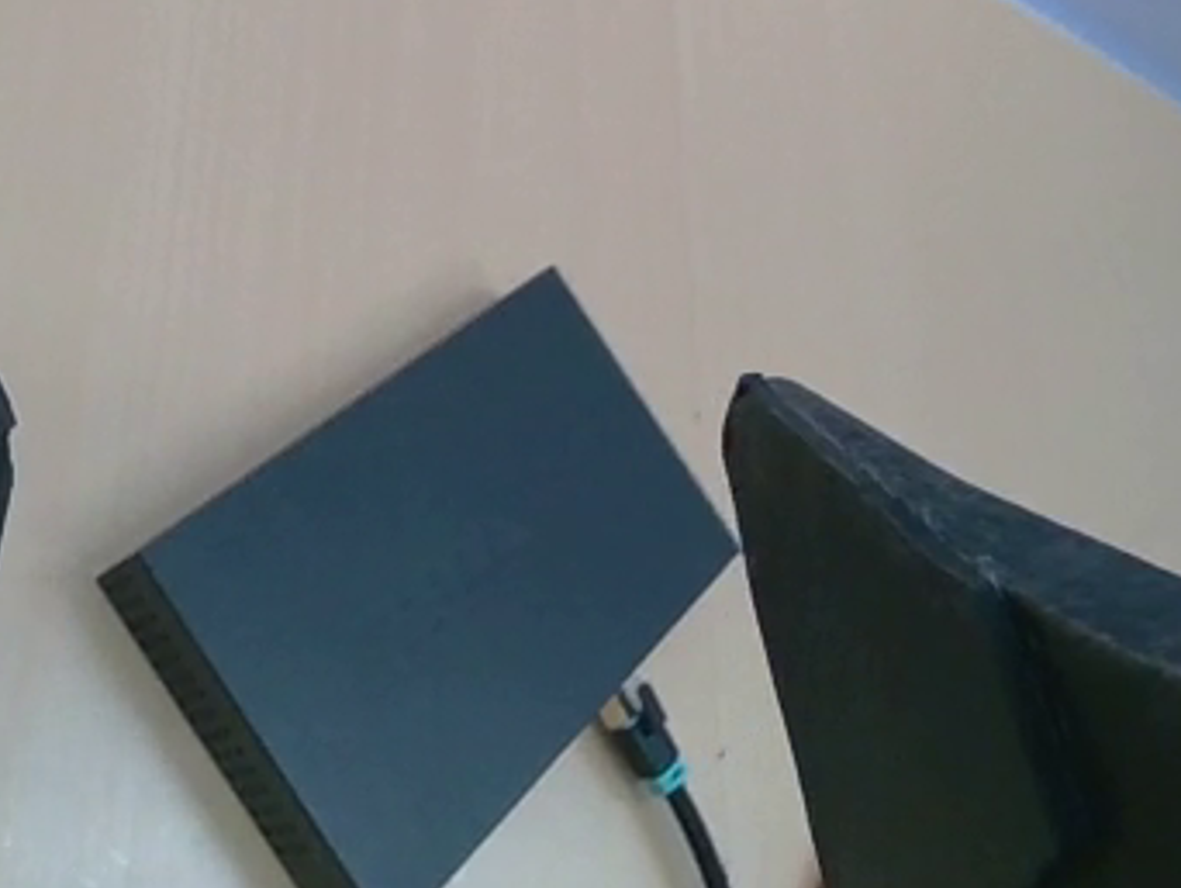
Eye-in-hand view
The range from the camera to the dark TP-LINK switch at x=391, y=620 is 31 centimeters.
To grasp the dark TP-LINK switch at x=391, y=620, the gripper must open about 10 centimeters.
